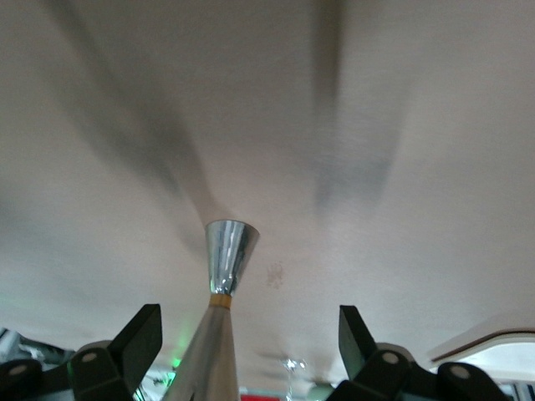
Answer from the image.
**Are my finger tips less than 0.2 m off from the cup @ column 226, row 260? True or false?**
true

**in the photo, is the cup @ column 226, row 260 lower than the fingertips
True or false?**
false

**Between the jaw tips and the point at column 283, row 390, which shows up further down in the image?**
the point at column 283, row 390

